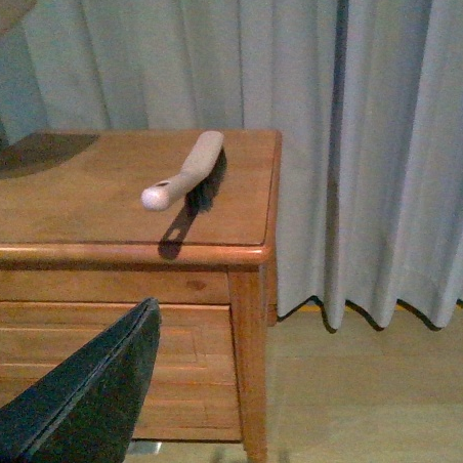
Distance from the fingertips to the long pale handle @ 159,197: 29.1 centimeters.
